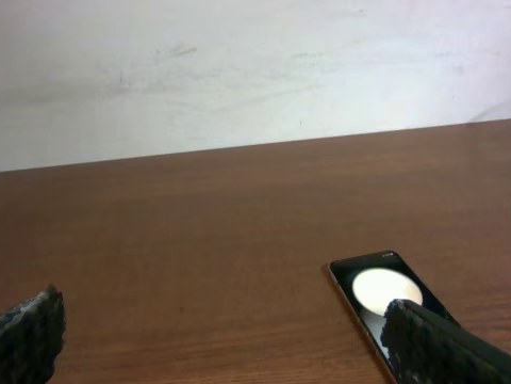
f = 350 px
Question: How far must the arm move sideways so the gripper is aligned with the phone at (x=374, y=276)? (in cm) Digits only. Positive means right.
Answer: 13.4

Question: How far does the camera sit from the phone at (x=374, y=276)? (in cm) Digits only.
Answer: 32.2

